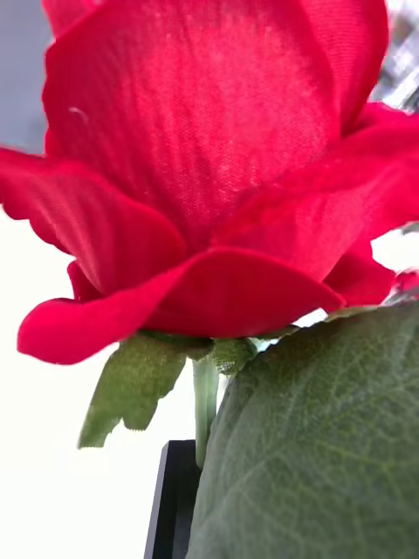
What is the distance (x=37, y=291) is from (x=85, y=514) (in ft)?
0.696

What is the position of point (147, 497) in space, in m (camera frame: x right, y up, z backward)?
(-0.054, -0.195, -0.304)

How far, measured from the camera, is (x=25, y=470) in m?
0.269

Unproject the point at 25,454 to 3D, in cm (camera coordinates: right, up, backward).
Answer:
(-14.8, -14.2, -27.5)

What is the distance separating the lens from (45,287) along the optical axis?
365mm

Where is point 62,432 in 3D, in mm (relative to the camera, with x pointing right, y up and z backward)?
(-127, -134, -297)

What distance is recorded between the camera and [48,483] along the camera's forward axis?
0.273 meters

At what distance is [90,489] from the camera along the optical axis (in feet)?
0.937

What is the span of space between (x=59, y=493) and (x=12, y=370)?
111mm

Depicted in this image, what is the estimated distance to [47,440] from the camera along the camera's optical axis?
0.288m

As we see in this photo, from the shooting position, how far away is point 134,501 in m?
0.297

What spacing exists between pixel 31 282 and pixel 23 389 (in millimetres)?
114

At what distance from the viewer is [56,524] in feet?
0.863

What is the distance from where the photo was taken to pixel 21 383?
302 millimetres

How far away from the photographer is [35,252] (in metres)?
0.381
